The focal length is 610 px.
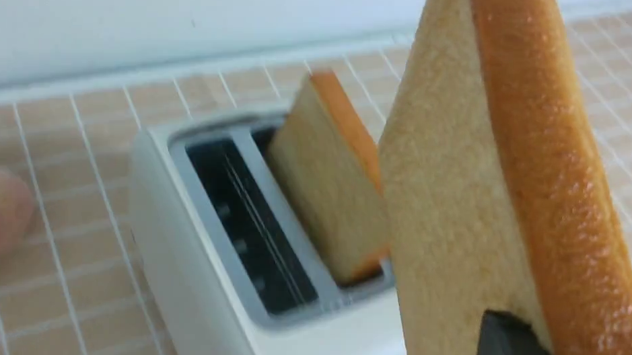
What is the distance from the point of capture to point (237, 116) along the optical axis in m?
0.361

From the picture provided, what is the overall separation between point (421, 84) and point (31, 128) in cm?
43.0

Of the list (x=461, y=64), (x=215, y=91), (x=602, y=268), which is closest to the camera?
(x=602, y=268)

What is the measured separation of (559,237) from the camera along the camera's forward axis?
9.8 centimetres

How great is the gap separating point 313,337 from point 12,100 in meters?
0.354

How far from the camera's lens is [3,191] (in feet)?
1.470

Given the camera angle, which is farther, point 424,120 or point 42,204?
point 42,204

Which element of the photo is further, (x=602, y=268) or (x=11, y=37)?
(x=11, y=37)

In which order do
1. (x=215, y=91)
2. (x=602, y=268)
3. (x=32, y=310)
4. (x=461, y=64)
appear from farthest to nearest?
(x=215, y=91) > (x=32, y=310) > (x=461, y=64) > (x=602, y=268)

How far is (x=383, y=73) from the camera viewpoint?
0.668 m

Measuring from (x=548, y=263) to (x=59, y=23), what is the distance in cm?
53.4

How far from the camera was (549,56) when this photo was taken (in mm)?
110

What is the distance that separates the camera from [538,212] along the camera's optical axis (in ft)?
0.329

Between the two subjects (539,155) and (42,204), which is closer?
(539,155)

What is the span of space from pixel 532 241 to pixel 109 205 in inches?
16.82

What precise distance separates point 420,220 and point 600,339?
0.077 m

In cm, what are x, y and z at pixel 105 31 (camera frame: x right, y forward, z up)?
(-19.3, 56.4, 13.3)

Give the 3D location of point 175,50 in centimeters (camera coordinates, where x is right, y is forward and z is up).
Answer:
(-14.0, 61.1, 12.6)

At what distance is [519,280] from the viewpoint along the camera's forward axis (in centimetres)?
10.3

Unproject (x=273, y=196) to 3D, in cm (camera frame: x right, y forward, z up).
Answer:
(-2.4, 34.5, -1.1)

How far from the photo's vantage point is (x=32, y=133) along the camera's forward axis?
1.630 ft

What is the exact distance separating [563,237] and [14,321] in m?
0.410

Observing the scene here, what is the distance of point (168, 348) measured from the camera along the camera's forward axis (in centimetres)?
42.9
